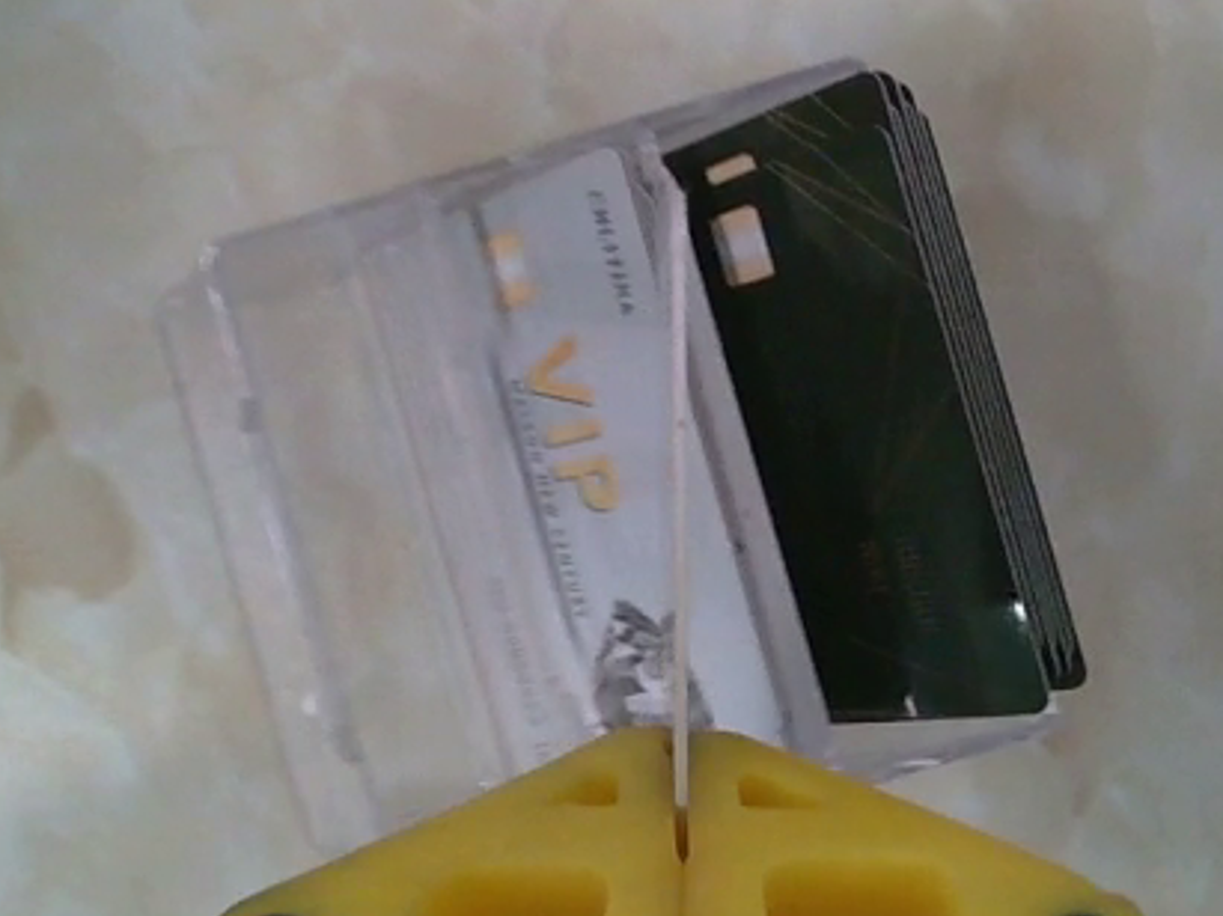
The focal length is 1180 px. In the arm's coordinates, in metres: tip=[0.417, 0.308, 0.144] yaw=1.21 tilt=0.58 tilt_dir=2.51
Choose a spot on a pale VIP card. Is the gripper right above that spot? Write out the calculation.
Pale VIP card: pixel (581, 477)
Where the gripper would land: (567, 640)
Error right in the picture ≈ 0.001 m
Error up in the picture ≈ 0.025 m
Picture right, in the arm's axes = (cos(yaw), sin(yaw)) = (cos(1.21), sin(1.21)) = (0.353, 0.936)
Picture up, in the arm's axes = (-sin(yaw), cos(yaw)) = (-0.936, 0.353)
Move = error right × picture right + error up × picture up = 0.001 × (0.353, 0.936) + 0.025 × (-0.936, 0.353) = (-0.023, 0.010) m
Target = tip + move = (0.417, 0.308) + (-0.023, 0.010) = (0.394, 0.318) m
Length of the move = √((-0.023)² + 0.010²) = 0.025 m
Lined up (within 0.02 m)? 0.025 ≥ 0.02, so no
